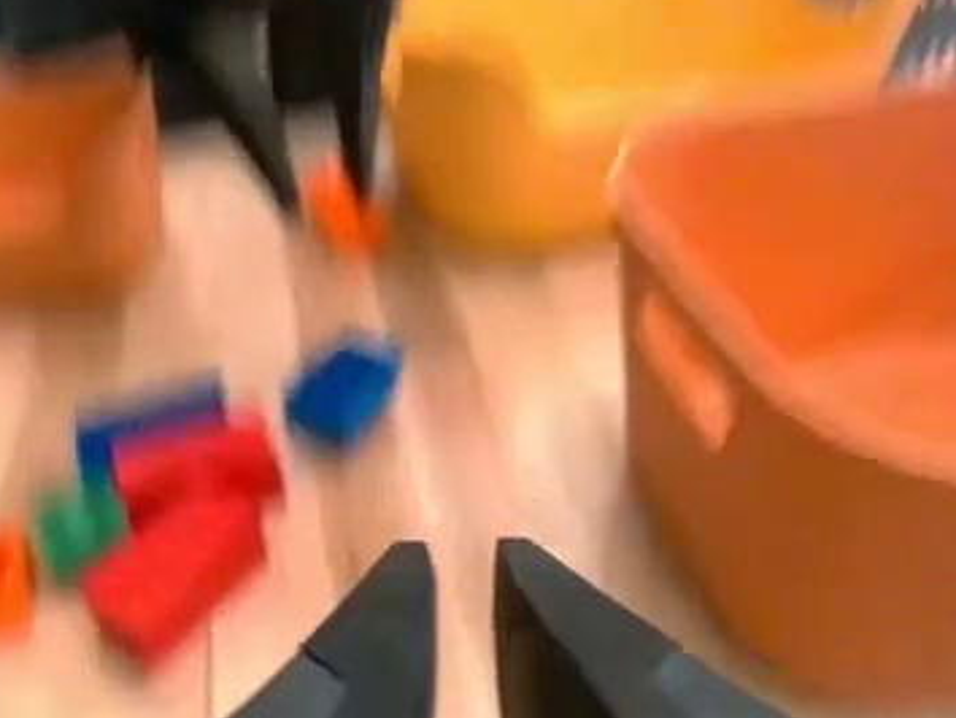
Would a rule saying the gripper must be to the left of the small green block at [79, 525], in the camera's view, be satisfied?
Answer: no
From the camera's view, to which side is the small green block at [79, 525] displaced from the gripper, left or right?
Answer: left
